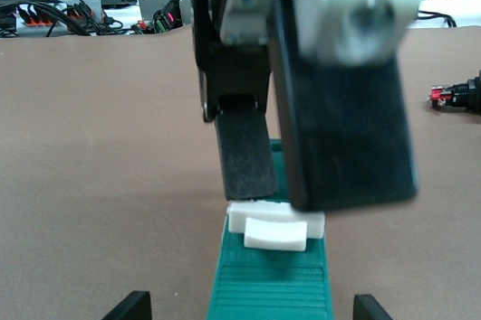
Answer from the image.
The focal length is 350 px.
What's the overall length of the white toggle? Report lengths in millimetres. 23 millimeters
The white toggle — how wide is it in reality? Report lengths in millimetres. 11 millimeters
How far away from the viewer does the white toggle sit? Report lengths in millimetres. 133 millimeters
